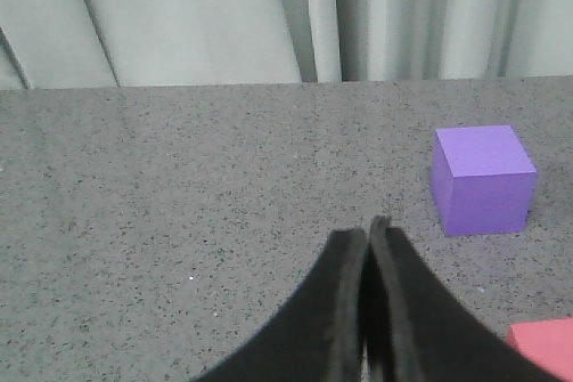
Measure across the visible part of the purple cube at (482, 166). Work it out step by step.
True span ≈ 8.1 cm
Edge pixels: (481, 127), (486, 233)
Apparent span = √((486 − 481)² + (233 − 127)²) = 106 px
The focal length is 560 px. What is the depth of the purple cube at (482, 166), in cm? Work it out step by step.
Depth = focal length × true span ÷ apparent span = 560 × 8.1 ÷ 106 = 42.8 cm
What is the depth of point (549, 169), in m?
0.493
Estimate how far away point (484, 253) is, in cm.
40.9
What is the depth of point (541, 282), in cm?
38.9
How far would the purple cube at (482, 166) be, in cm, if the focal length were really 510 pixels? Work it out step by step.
Depth = focal length × true span ÷ apparent span = 510 × 8.1 ÷ 106 = 39.0 cm
